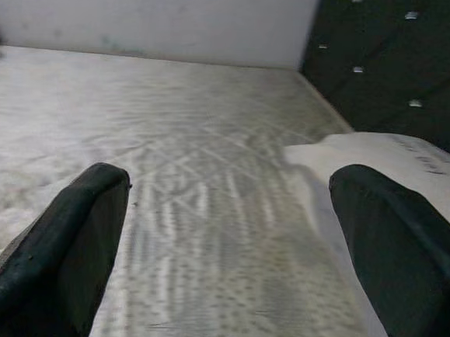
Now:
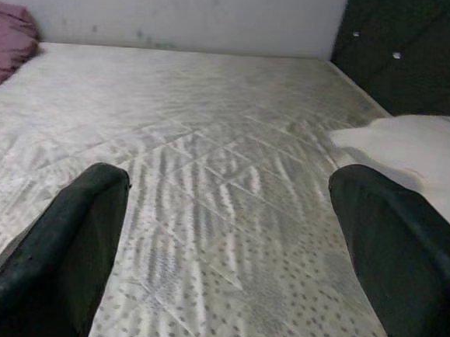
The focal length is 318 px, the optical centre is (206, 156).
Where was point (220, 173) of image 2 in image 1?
[166, 190]
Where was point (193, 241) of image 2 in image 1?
[125, 267]
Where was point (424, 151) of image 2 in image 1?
hidden
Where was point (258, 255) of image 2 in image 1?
[192, 281]
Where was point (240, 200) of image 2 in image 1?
[183, 220]
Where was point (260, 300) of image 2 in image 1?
[186, 333]
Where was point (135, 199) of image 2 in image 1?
hidden
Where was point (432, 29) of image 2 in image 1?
[389, 45]
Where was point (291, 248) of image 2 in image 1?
[229, 274]
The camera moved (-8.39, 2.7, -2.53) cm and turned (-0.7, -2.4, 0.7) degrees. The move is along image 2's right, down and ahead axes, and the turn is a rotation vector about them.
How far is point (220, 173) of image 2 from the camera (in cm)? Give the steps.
Match in image 1: (166, 190)
Lens distortion: small
Without the rotation = (166, 190) rotated by (0.7, 2.4, -0.7) degrees = (180, 186)
Shift in x = 180 - 220 = -40 px
Pixels from centre = 180 - 206 = -26 px
Depth = (focal length · move right - pixels from centre · move ahead) / shift = (318 · (-8.39) - (-26) · (-2.53)) / (-40) = (-2668.02 - 65.78) / (-40) = -2733.8 / (-40) = 68.3 cm
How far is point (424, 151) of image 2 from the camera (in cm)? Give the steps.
Match in image 1: hidden, so can't triangulate
Depth ≈ 56.6 cm
